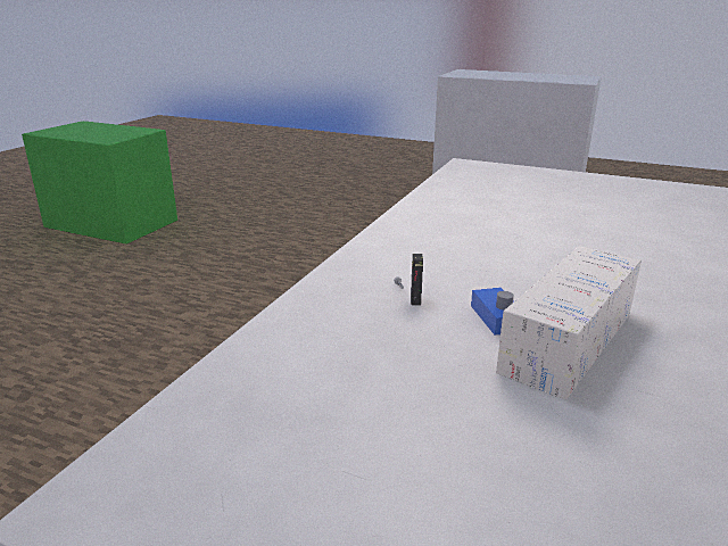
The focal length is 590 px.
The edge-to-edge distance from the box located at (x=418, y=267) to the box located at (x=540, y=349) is 12.8 centimeters.
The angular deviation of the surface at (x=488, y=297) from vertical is 89 deg.
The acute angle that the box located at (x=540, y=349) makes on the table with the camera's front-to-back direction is 37 deg.
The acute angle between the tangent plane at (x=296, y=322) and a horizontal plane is 0 deg.
